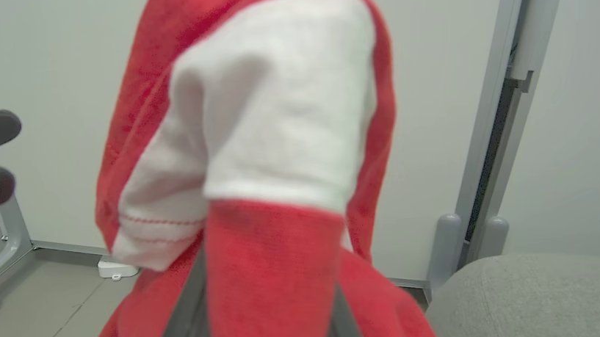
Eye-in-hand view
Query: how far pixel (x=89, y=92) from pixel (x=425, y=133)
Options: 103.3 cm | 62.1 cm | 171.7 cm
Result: 62.1 cm
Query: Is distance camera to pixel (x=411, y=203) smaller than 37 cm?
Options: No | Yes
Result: No
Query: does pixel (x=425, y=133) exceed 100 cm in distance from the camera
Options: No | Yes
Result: No
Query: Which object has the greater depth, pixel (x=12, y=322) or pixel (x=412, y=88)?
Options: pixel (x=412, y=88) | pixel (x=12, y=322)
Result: pixel (x=12, y=322)
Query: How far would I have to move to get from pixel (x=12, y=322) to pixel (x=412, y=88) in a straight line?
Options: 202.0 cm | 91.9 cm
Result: 91.9 cm
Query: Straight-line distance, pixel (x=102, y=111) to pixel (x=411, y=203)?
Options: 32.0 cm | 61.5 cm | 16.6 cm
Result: 61.5 cm
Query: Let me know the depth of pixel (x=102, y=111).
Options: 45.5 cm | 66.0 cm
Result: 66.0 cm
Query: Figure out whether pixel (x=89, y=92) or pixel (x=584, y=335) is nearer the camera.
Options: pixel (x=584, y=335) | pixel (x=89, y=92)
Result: pixel (x=584, y=335)
